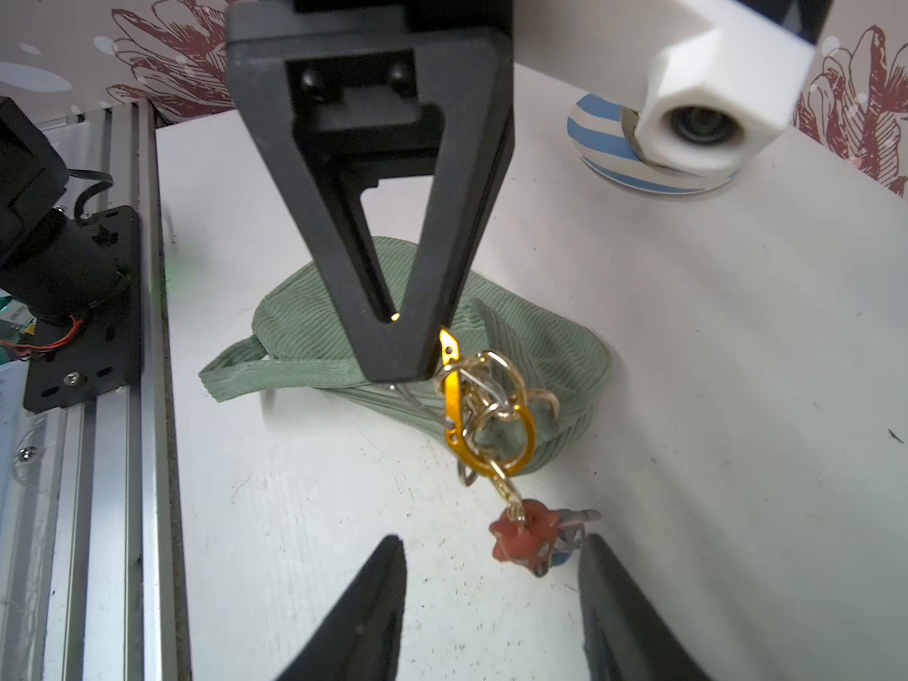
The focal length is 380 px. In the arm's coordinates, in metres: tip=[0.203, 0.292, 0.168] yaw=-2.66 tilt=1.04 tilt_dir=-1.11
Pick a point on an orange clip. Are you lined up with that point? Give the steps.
Orange clip: at (454, 406)
Where the gripper would land, going straight down: (482, 583)
Offset right in the image ≈ -0.011 m
Offset up in the image ≈ 0.033 m
Image right, in the arm's axes = (cos(yaw), sin(yaw)) = (cos(-2.66), sin(-2.66)) = (-0.886, -0.463)
Image up, in the arm's axes = (-sin(yaw), cos(yaw)) = (0.463, -0.886)
Move = offset right × image right + offset up × image up = -0.011 × (-0.886, -0.463) + 0.033 × (0.463, -0.886) = (0.025, -0.024) m
New position = tip + move = (0.203, 0.292) + (0.025, -0.024) = (0.228, 0.268) m
Distance to move = √(0.025² + (-0.024)²) = 0.035 m
Lined up (within 0.02 m)? 0.035 ≥ 0.02, so no
